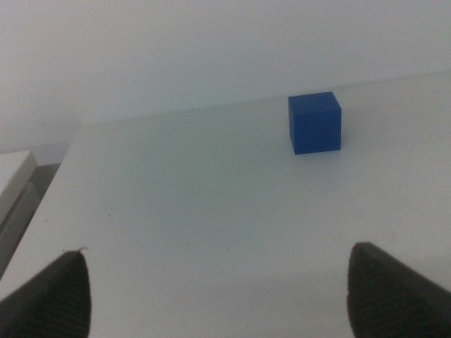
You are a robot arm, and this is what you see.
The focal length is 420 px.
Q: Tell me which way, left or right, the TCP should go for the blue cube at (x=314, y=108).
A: right
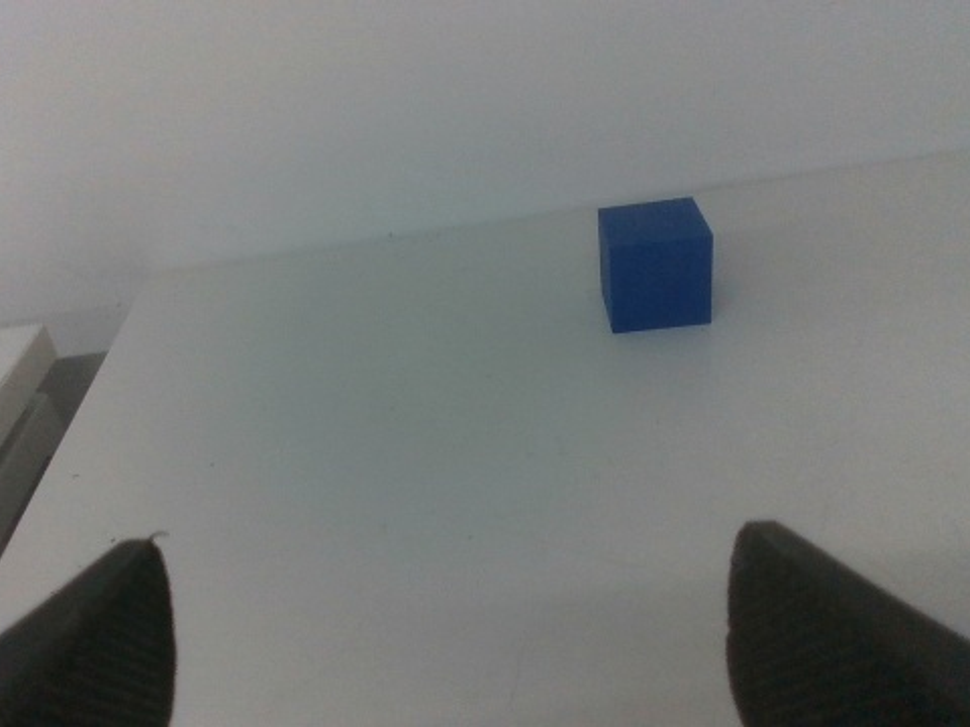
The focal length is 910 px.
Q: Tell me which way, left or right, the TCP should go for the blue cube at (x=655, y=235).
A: right
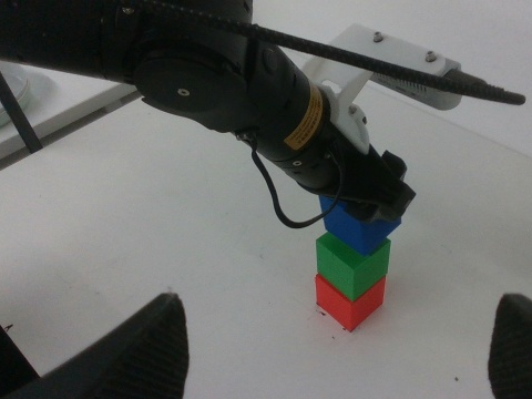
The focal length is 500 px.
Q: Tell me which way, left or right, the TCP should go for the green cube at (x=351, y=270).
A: right
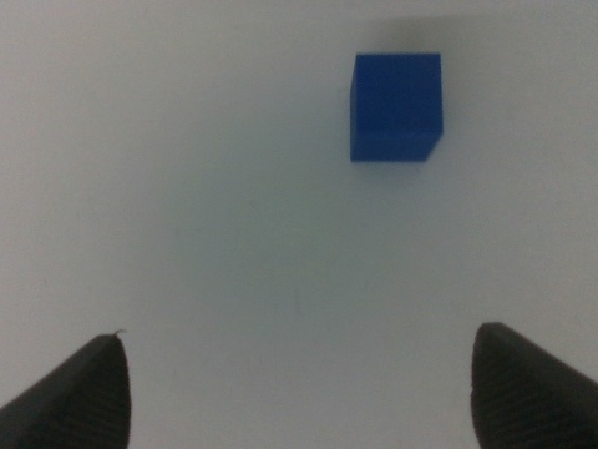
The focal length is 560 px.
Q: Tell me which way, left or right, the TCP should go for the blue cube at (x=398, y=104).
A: right
